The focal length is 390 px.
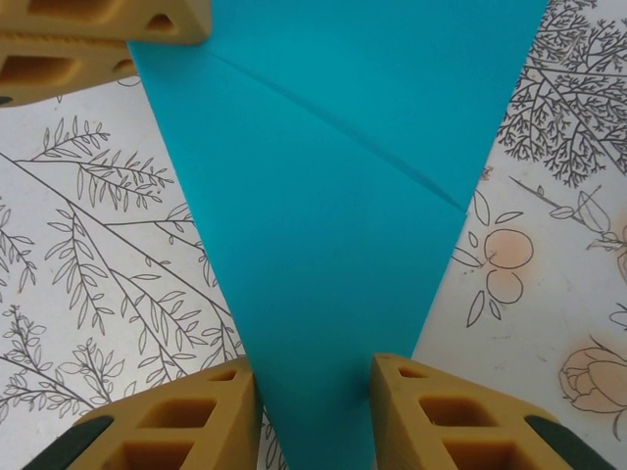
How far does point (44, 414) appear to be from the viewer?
0.111m

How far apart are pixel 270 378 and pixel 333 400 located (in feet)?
0.057

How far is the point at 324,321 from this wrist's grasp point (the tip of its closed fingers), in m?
0.013

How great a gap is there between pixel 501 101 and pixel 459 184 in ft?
0.090

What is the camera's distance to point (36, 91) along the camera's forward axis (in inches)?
2.63

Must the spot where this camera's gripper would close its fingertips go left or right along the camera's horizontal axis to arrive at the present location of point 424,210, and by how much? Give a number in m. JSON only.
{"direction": "right", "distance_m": 0.029}

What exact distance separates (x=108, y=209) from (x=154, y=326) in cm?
3.9

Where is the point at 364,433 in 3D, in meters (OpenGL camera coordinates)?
(0.013, -0.051, -0.099)

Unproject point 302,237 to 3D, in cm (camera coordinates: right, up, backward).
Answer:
(-0.3, -0.1, -9.7)

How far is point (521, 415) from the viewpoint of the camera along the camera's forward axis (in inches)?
2.53

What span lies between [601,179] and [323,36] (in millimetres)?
84

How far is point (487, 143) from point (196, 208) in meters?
0.081

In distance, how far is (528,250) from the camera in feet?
0.337

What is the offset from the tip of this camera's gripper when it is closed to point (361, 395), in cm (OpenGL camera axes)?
(1.2, -0.7, -0.5)

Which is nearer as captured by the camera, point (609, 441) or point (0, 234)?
point (609, 441)

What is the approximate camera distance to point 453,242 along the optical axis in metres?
0.105

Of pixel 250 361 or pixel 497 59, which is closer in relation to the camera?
pixel 250 361

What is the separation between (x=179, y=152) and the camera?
0.301ft

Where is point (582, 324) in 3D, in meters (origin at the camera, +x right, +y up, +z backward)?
(0.069, -0.023, -0.099)

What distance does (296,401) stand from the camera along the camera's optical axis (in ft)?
0.316

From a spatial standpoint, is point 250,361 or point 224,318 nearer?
point 250,361

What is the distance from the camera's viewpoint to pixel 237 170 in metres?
0.094

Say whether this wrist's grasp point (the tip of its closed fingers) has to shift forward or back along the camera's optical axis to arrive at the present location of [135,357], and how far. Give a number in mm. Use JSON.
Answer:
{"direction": "forward", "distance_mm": 17}

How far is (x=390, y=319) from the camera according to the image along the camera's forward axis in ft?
0.331

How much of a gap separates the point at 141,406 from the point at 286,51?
0.282 feet
